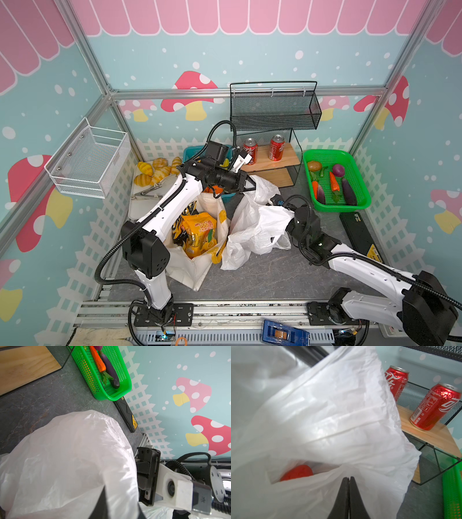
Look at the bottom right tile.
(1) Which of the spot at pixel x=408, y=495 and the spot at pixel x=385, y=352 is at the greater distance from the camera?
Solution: The spot at pixel x=385, y=352
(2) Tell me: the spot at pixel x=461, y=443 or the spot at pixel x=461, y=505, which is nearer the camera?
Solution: The spot at pixel x=461, y=505
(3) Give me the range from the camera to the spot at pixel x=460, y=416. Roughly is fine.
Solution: ~35cm
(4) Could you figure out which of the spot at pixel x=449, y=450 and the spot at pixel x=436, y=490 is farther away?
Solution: The spot at pixel x=436, y=490
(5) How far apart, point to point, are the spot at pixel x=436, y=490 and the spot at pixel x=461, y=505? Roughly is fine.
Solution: ~13cm
